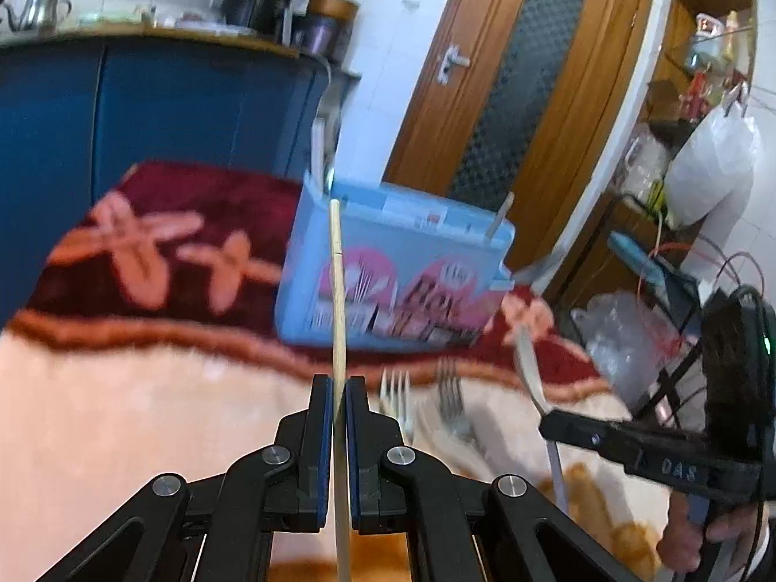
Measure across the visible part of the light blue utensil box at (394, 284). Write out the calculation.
True size ≈ 12.8 cm
Edges: (386, 350), (407, 189)
Apparent size = √((407 - 386)² + (350 - 189)²) = 162 px
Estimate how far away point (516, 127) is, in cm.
124.3
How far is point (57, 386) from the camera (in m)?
0.15
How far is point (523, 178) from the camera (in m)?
1.34
